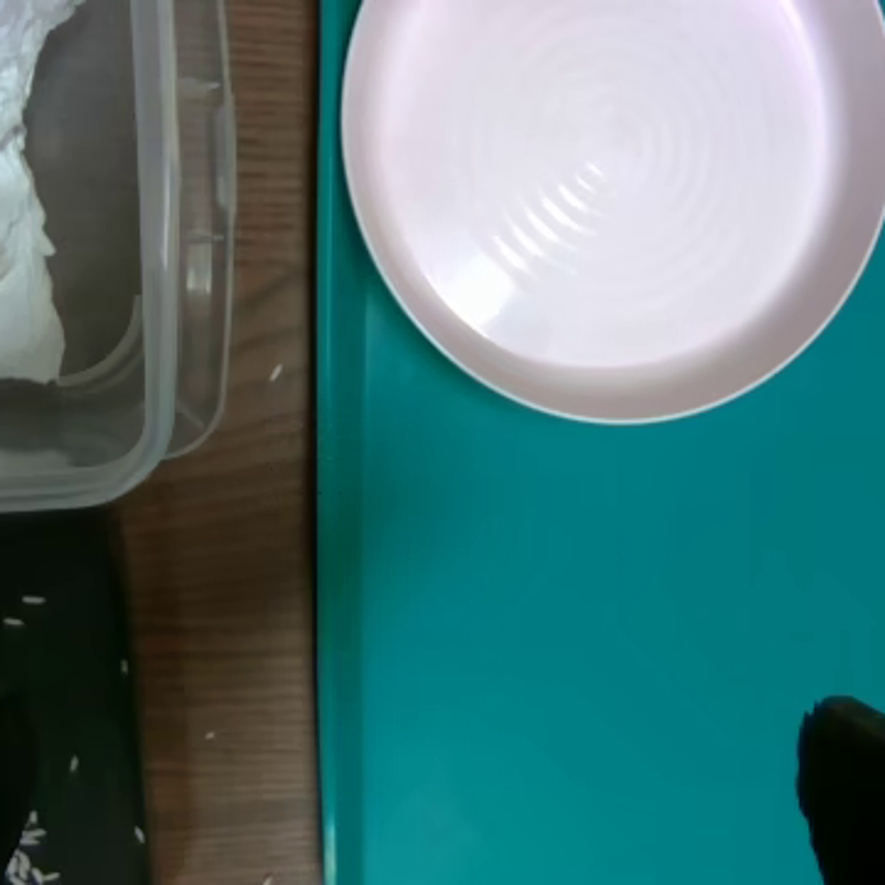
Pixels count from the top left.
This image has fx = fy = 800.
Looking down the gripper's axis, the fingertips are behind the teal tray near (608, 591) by 0.174 metres.
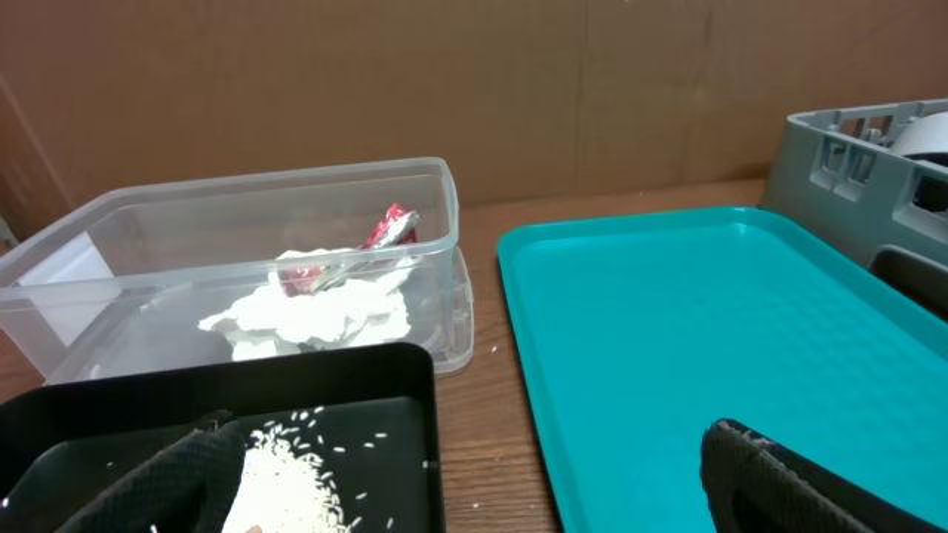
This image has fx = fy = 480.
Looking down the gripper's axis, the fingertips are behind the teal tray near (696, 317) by 0.260 metres.
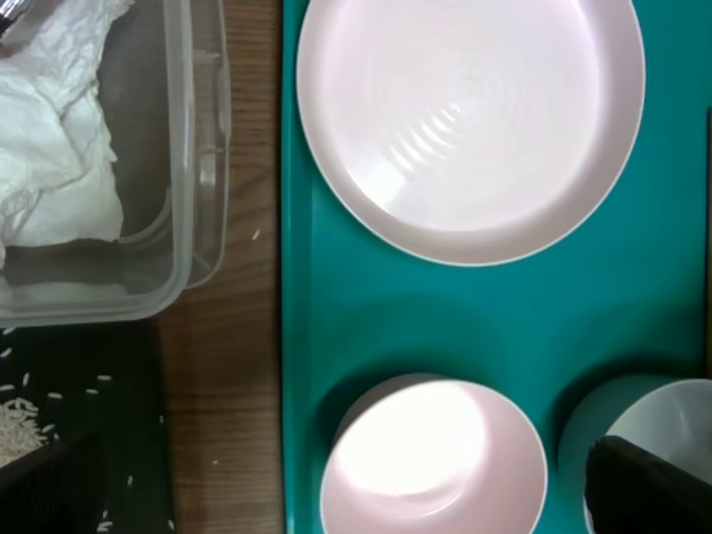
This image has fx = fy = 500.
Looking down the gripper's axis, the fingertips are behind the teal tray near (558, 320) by 0.191 metres.
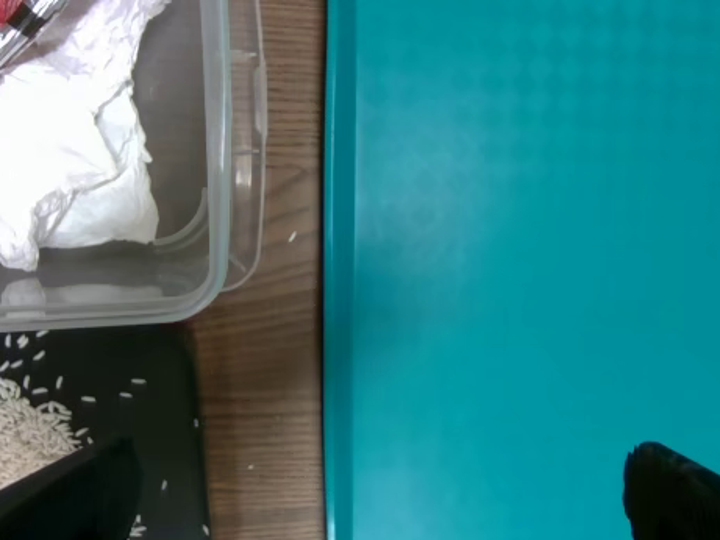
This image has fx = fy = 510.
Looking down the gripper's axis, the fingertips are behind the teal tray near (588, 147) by 0.219 metres.
